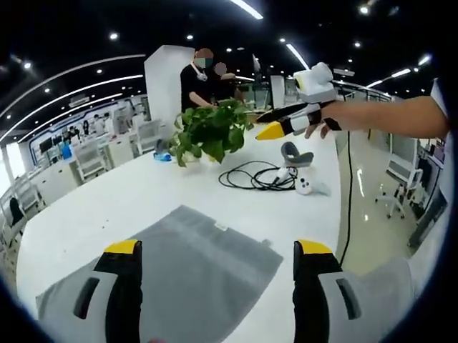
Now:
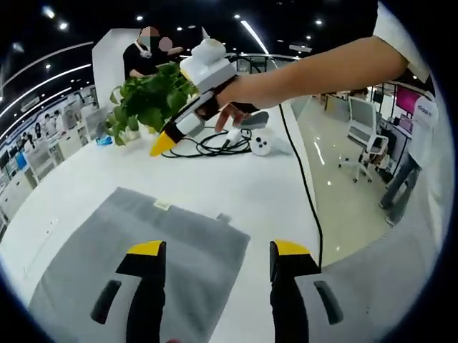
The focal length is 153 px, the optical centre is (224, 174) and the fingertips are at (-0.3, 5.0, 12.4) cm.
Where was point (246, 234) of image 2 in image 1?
[280, 256]
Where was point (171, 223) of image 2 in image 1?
[227, 241]
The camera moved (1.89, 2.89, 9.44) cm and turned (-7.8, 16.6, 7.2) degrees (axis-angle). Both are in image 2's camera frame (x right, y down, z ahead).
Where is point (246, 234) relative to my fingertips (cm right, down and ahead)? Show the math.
Same point in image 1: (280, 256)
Lens distortion: too large to triangulate
Estimated depth: about 23.1 cm
Right of the camera: about 3.5 cm
Down from the camera: about 9.7 cm
Offset = (right, down, depth) - fingertips = (3.5, 9.7, 23.1) - (-0.3, 5.0, 12.4) = (3.8, 4.7, 10.7) cm
If I closed now, would that point be between the fingertips? no
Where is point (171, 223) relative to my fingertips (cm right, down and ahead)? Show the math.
Same point in image 1: (227, 241)
Lens distortion: too large to triangulate
Estimated depth: about 25.2 cm
Right of the camera: about -9.5 cm
Down from the camera: about 8.8 cm
Offset = (right, down, depth) - fingertips = (-9.5, 8.8, 25.2) - (-0.3, 5.0, 12.4) = (-9.2, 3.8, 12.8) cm
If I closed now, would that point be between the fingertips? no
